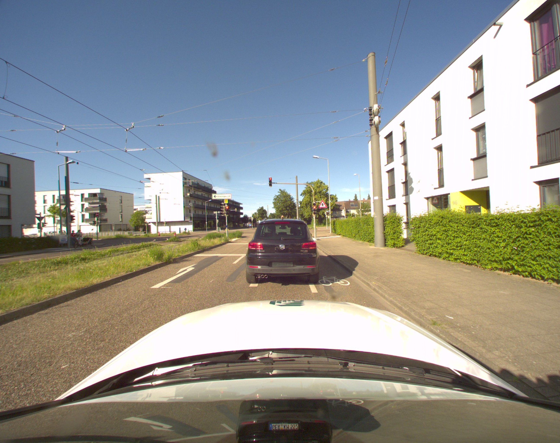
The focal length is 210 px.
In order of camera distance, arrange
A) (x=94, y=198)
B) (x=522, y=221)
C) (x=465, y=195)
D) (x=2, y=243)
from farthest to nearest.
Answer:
1. (x=94, y=198)
2. (x=2, y=243)
3. (x=465, y=195)
4. (x=522, y=221)

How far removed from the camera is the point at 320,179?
50.9 meters

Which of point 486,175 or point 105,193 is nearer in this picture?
point 486,175

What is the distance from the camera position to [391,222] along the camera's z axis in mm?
10454

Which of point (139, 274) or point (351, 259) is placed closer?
point (139, 274)

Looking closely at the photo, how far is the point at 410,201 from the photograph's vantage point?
14401 mm

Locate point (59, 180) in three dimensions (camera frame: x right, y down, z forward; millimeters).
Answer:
(-23203, -4072, 21655)

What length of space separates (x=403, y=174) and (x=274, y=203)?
186 ft

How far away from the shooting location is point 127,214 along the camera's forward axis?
68.6 meters

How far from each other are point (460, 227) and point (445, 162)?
6.84 meters

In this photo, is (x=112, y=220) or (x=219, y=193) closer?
(x=219, y=193)

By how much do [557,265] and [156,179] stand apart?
221 ft

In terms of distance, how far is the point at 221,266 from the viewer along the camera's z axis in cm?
747

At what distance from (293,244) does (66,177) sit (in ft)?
105

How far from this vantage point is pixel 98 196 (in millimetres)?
58955

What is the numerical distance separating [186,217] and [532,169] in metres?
60.8

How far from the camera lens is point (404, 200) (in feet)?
49.5

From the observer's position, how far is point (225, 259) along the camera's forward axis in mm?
8852

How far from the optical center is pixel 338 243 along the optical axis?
13.6m

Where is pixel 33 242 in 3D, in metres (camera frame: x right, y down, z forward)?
(-22.37, 1.97, 18.73)

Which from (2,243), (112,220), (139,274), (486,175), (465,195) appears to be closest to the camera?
(139,274)

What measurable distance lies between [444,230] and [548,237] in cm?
267

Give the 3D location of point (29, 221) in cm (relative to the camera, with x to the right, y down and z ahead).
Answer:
(-2618, 13, 2159)
